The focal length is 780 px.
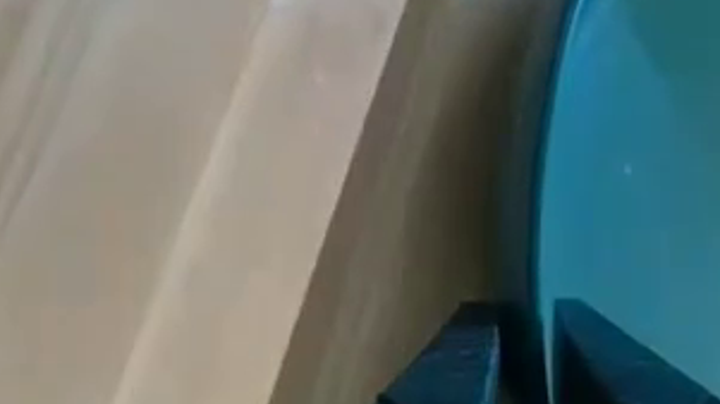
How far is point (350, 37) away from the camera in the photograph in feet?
0.98

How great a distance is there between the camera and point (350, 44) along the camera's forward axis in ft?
0.98

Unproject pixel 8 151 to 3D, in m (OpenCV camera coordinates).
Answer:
(-0.100, -0.014, 0.236)

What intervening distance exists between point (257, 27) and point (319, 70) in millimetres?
28

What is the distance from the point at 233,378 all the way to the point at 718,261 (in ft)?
0.54

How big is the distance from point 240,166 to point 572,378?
20.0 cm

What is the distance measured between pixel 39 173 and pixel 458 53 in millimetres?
152

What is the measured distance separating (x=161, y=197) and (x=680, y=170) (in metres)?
0.16

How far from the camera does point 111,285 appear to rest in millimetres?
249

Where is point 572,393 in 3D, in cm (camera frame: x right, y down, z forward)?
(2.5, 2.2, 8.7)

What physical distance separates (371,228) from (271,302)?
6.24 inches

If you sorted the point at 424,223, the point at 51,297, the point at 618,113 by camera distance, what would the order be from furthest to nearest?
the point at 51,297 > the point at 618,113 > the point at 424,223

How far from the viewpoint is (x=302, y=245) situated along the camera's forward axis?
28.4cm

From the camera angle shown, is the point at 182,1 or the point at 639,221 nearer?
the point at 639,221

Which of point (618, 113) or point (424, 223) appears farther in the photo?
point (618, 113)

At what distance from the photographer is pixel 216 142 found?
10.58 inches

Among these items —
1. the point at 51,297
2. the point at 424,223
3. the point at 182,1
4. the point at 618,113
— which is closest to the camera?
the point at 424,223

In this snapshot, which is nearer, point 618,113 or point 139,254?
point 618,113

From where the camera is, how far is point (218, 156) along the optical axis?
26.9 centimetres

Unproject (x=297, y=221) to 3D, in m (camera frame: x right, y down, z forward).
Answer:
(-0.021, 0.007, 0.284)

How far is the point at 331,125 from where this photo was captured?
0.29m

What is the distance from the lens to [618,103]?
0.499 feet

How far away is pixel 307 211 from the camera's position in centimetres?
28.5
